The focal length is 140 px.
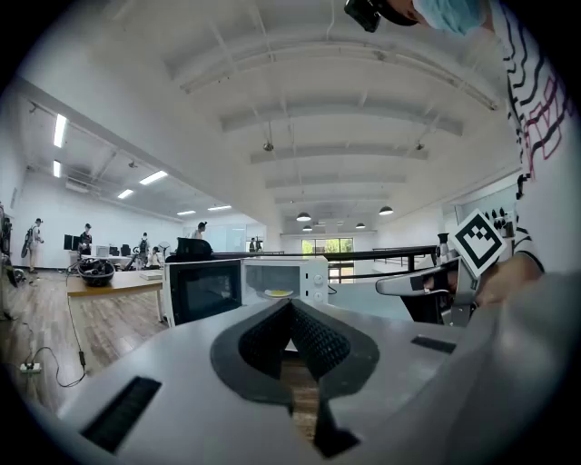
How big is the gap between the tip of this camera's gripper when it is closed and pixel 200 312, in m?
0.523

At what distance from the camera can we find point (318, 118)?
7.972ft

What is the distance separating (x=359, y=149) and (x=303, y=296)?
4.164 meters

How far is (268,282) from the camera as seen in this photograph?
90.2 cm

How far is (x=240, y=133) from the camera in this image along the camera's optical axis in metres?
2.653

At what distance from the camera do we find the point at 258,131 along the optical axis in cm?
265.5

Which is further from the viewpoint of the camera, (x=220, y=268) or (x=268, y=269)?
(x=268, y=269)

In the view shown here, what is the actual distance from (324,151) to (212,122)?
2.821 meters

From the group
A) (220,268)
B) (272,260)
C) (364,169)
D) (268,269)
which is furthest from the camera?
(364,169)

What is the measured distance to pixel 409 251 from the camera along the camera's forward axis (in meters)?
1.139

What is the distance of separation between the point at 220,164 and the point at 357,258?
3140 mm

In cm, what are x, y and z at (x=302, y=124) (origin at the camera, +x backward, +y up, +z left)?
(-259.6, 241.1, -29.2)

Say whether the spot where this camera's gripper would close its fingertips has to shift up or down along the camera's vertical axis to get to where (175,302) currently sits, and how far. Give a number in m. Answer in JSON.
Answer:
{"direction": "down", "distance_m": 0.170}

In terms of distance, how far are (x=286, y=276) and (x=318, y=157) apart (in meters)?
3.767

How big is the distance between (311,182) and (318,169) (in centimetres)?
54.4

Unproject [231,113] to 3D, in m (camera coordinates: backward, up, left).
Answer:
(-2.150, 2.446, 1.178)

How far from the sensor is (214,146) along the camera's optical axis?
7.837ft

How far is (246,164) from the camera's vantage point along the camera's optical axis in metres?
3.707

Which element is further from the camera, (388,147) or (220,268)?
(388,147)

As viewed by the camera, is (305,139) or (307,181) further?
(307,181)

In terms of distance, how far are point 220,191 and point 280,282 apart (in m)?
2.735

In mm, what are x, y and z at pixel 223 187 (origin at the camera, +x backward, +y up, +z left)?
(-2909, 1043, 1521)

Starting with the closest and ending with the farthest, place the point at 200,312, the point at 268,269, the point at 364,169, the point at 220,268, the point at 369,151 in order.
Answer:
the point at 200,312 → the point at 220,268 → the point at 268,269 → the point at 369,151 → the point at 364,169

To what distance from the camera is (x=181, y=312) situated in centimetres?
34.3

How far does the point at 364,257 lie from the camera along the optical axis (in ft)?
4.007

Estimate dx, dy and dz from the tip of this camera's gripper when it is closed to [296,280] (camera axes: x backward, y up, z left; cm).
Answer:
(-77.4, -26.4, -3.7)

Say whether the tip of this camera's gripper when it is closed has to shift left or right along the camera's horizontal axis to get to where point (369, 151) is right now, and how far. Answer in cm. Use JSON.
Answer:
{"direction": "right", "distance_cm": 223.7}
